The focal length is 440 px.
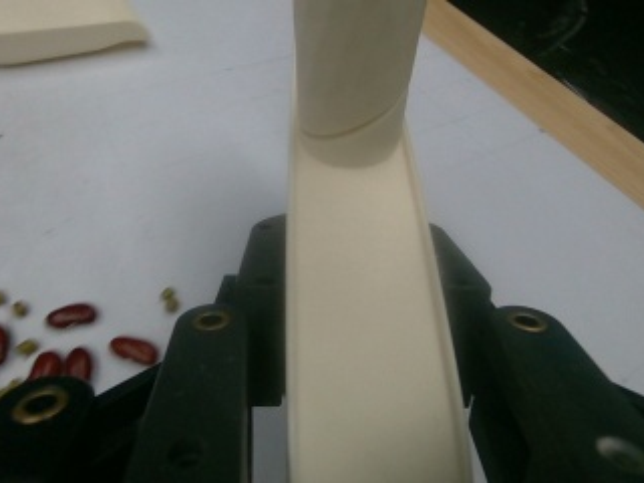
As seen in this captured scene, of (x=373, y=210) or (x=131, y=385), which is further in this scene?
(x=373, y=210)

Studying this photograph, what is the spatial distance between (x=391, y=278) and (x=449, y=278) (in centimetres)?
1.3

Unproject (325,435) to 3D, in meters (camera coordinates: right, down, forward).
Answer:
(0.000, 0.029, 0.064)

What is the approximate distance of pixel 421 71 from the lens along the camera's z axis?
0.289 metres

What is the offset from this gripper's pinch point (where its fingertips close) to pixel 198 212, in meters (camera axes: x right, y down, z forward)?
(-0.059, -0.019, 0.075)

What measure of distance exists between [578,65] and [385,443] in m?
1.957

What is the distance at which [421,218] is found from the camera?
0.090 metres

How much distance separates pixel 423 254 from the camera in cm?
8.5

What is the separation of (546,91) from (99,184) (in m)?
0.318

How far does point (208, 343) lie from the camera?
0.219 ft

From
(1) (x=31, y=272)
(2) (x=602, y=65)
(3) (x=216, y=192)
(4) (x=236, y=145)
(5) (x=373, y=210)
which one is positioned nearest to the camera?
(5) (x=373, y=210)

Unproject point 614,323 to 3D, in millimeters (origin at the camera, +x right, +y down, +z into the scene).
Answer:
(127, 35, 193)

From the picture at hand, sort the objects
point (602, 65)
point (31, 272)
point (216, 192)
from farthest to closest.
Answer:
point (602, 65) → point (216, 192) → point (31, 272)

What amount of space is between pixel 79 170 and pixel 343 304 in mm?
164

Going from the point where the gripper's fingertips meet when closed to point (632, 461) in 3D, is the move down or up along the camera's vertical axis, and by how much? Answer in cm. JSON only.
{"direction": "down", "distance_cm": 1.7}

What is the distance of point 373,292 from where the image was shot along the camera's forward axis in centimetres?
8.0

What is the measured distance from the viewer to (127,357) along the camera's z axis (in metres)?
0.145

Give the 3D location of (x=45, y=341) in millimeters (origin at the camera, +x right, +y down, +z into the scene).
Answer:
(-94, 34, 144)

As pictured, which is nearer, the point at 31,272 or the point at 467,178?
the point at 31,272

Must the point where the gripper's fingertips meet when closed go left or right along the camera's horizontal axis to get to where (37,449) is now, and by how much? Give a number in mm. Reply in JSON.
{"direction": "left", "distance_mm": 39}

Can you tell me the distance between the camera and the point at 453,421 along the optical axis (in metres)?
0.066

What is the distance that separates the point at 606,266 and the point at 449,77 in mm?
152

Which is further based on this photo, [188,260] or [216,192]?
[216,192]

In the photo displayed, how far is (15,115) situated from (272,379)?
20.6 centimetres

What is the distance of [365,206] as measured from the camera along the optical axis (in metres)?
0.092

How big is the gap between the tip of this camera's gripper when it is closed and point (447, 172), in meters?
0.142

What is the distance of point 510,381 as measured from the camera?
0.062 m
